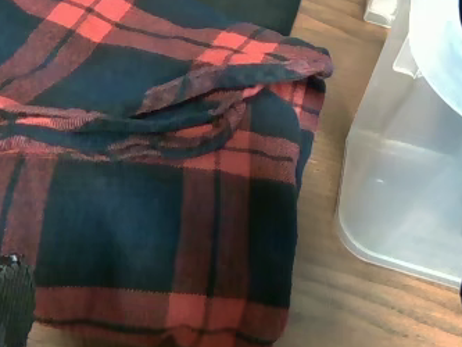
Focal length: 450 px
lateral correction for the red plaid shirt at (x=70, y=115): left
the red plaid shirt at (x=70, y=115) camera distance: 19 centimetres
